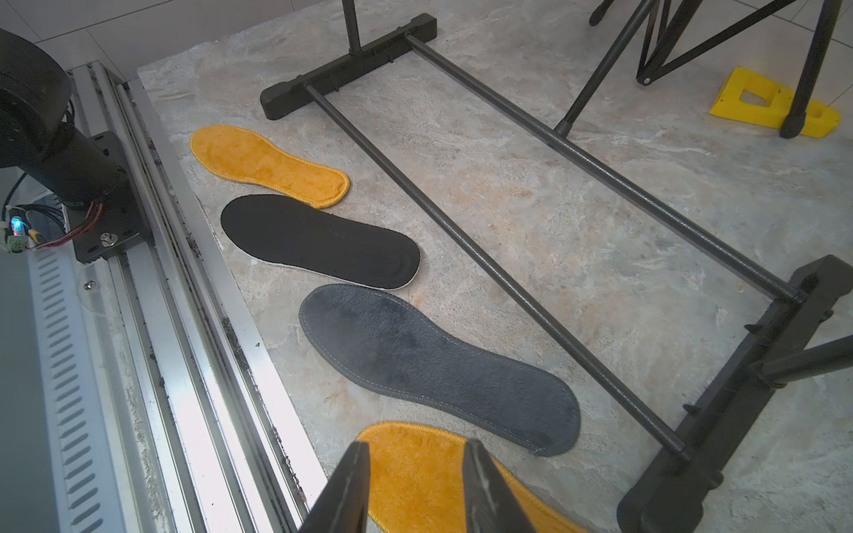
Sorting detections by x ascending, would the yellow insole at [238, 154] come before or after an object sitting exactly at the image centre?
Answer: before
Trimming one side off the image so that the black insole at [273, 226] stays in, which side goes, the left or right?
Answer: right
